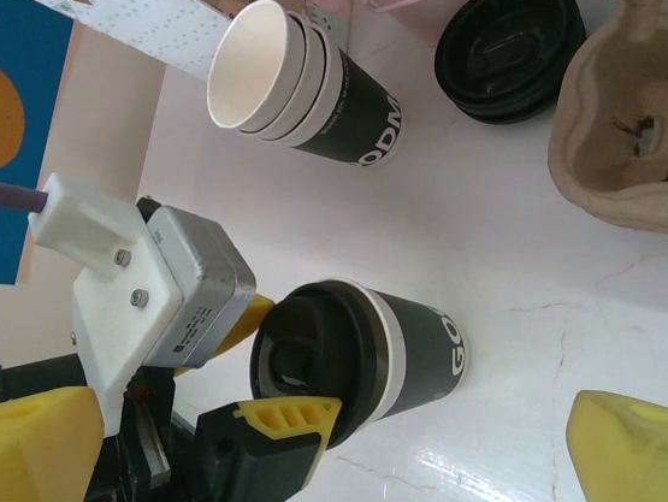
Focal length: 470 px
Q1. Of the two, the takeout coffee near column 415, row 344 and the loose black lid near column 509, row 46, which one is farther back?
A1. It's the loose black lid.

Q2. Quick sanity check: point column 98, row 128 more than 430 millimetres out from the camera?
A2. Yes

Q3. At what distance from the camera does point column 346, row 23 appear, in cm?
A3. Estimated at 45 centimetres.

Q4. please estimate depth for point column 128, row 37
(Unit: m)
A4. About 0.39 metres.

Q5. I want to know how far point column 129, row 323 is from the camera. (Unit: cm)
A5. It's 14 centimetres away.

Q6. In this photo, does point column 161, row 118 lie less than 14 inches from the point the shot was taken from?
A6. No

